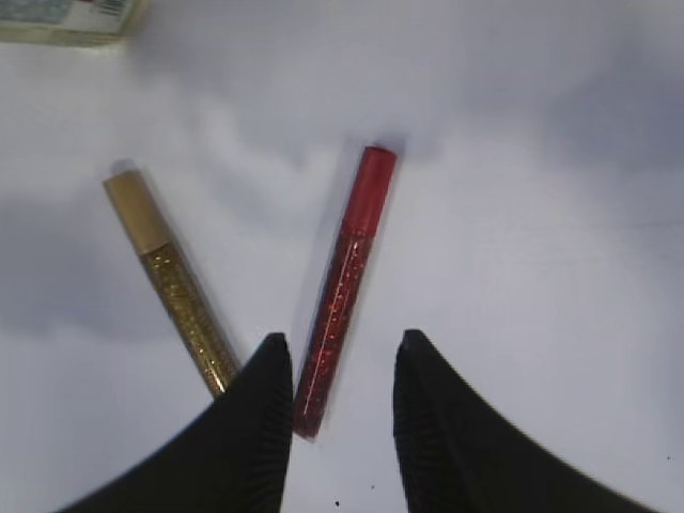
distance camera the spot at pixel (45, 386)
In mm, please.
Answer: Along the camera's viewing axis, the spot at pixel (45, 386) is 259 millimeters out.
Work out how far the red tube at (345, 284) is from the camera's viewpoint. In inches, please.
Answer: Seen from the camera, the red tube at (345, 284) lies at a depth of 8.0 inches.
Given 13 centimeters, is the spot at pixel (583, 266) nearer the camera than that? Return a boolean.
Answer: false
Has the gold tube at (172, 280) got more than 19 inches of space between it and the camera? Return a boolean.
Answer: false
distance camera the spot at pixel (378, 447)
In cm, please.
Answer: Along the camera's viewing axis, the spot at pixel (378, 447) is 23.9 centimeters out.
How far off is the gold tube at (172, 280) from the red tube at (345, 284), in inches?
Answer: The gold tube at (172, 280) lies at a distance from the red tube at (345, 284) of about 2.8 inches.
